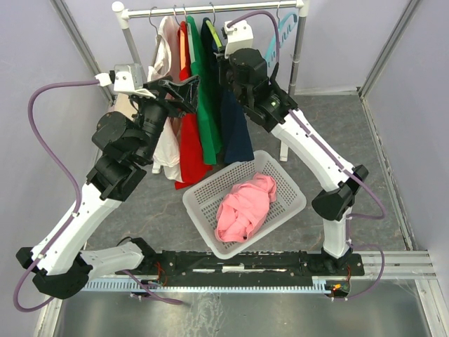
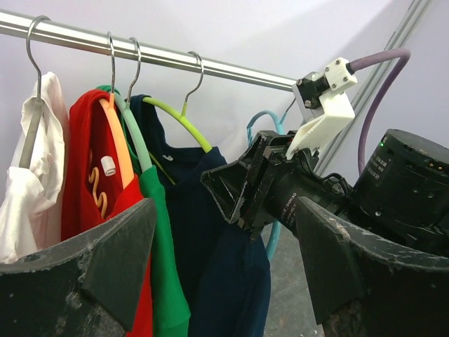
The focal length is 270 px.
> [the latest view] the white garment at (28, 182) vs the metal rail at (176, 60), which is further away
The metal rail
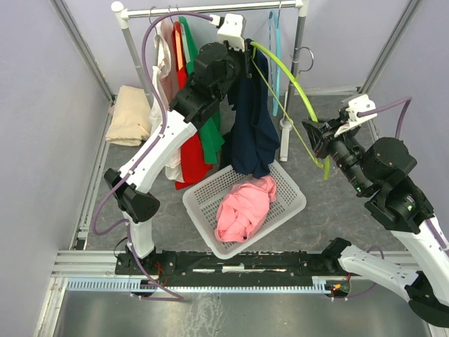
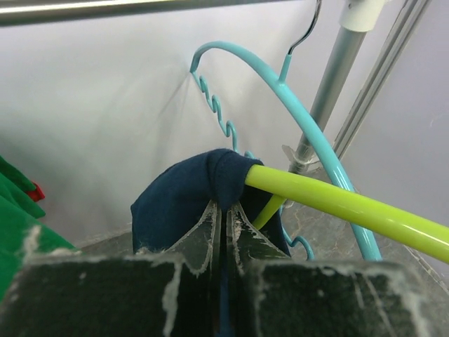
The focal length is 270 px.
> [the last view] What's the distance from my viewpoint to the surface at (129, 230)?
61.5 cm
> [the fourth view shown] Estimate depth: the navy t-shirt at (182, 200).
14.7 cm
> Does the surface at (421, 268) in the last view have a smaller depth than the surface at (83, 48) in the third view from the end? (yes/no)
No
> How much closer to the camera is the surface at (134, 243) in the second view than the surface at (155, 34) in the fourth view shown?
23.9 cm
